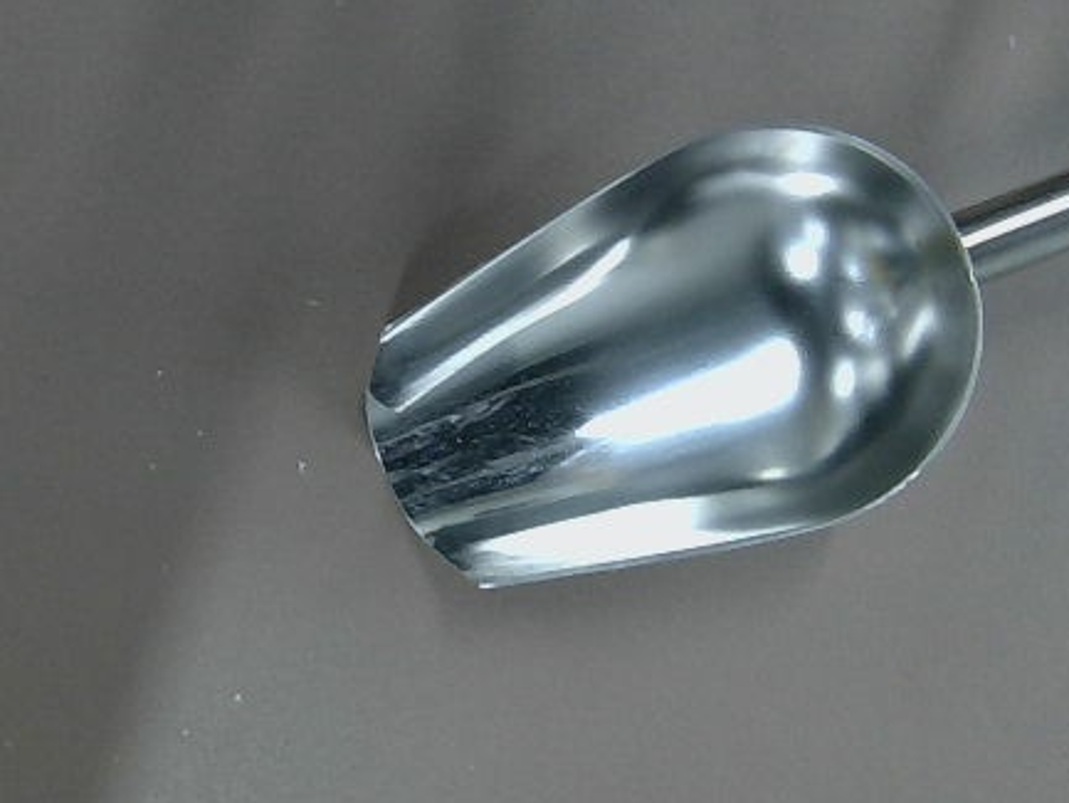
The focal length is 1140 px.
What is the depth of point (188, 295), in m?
0.296
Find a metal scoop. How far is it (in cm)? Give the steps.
Location: (719, 359)
Edge pixels: (779, 130), (855, 513)
Apparent span = √((855 - 779)² + (513 - 130)²) = 390 px
Real span ≈ 9.3 cm
Depth = focal length · real span / apparent span = 1140 · 9.3 / 390 = 27.2 cm
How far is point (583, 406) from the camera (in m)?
0.289
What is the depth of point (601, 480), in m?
0.291
